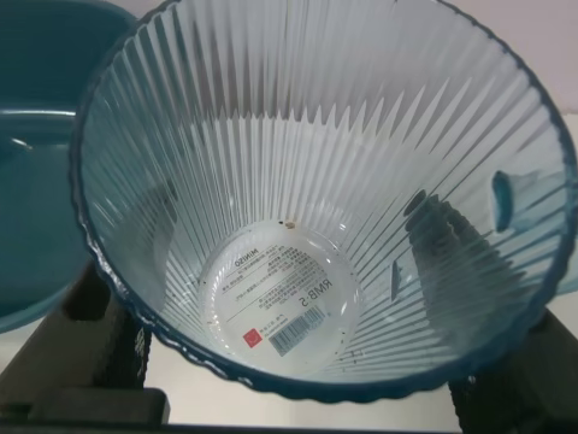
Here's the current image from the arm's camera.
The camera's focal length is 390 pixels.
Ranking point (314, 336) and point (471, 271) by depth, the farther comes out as point (314, 336).
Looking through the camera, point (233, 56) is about 12 centimetres away.
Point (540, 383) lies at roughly 7 centimetres from the camera.
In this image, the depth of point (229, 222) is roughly 15 centimetres.
